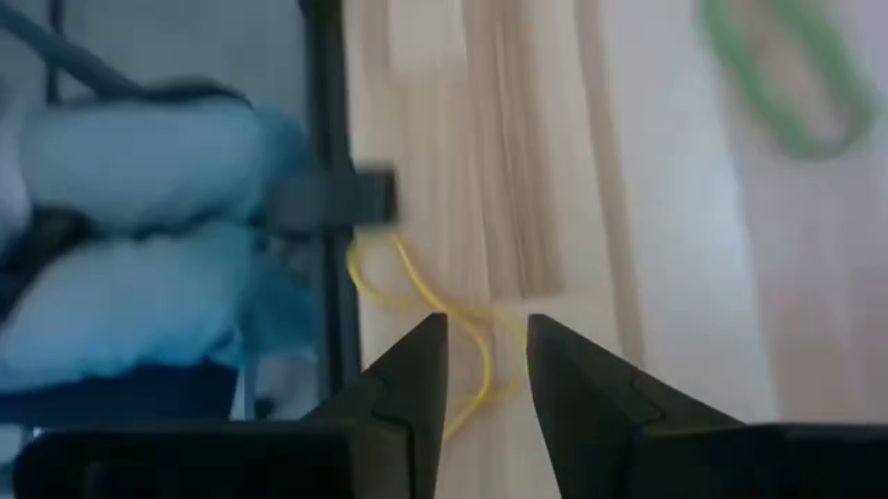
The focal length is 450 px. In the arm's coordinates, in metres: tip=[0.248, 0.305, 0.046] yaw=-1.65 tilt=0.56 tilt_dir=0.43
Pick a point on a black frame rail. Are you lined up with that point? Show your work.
Black frame rail: at (335, 298)
Spot straight below the gripper: (526, 321)
Gap right in the image ≈ -0.079 m
Gap up in the image ≈ 0.009 m
Image right, in the arm's axes = (cos(yaw), sin(yaw)) = (cos(-1.65), sin(-1.65)) = (-0.079, -0.997)
Image up, in the arm's axes = (-sin(yaw), cos(yaw)) = (0.997, -0.079)
Move = gap right × image right + gap up × image up = -0.079 × (-0.079, -0.997) + 0.009 × (0.997, -0.079) = (0.015, 0.078) m
New position = tip + move = (0.248, 0.305) + (0.015, 0.078) = (0.263, 0.383) m
Length of the move = √(0.015² + 0.078²) = 0.079 m
Lined up (within 0.02 m)? 0.079 ≥ 0.02, so no
